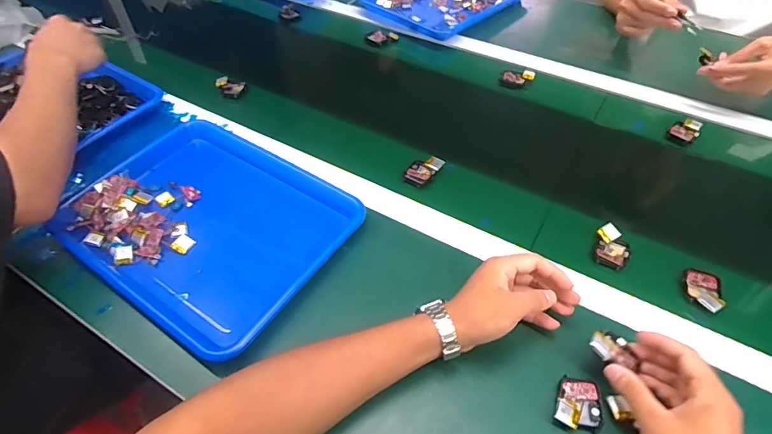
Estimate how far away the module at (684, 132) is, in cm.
68.1
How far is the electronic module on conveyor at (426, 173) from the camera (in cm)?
62.6
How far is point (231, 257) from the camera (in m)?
0.545
